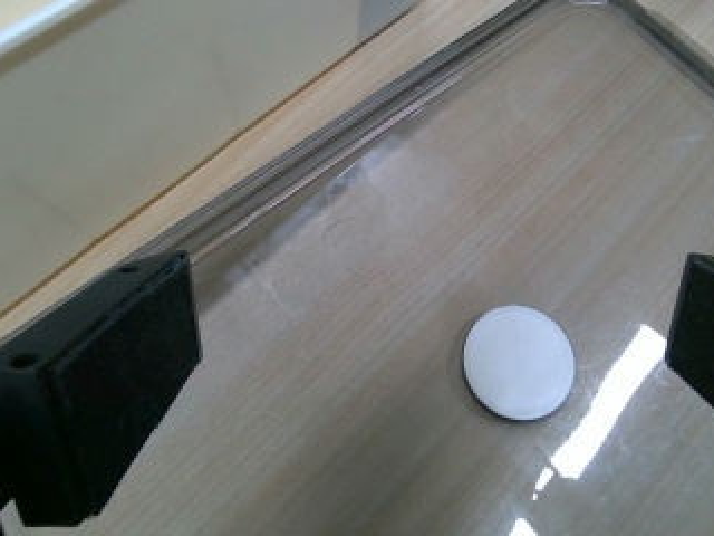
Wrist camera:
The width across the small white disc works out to 4 centimetres.
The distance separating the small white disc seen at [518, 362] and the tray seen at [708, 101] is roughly 14 centimetres.
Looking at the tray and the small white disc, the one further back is the tray.
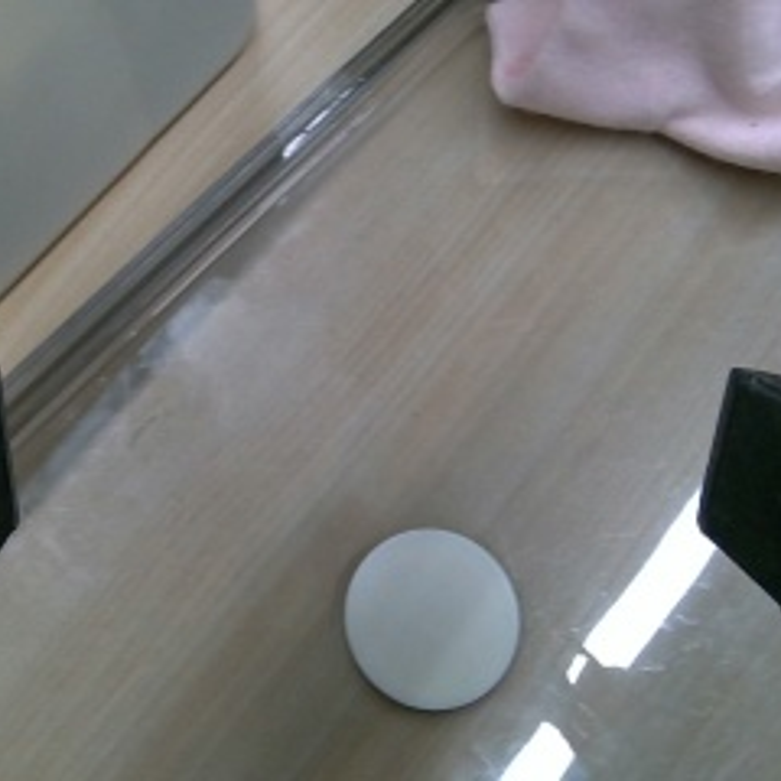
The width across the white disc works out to 4 centimetres.
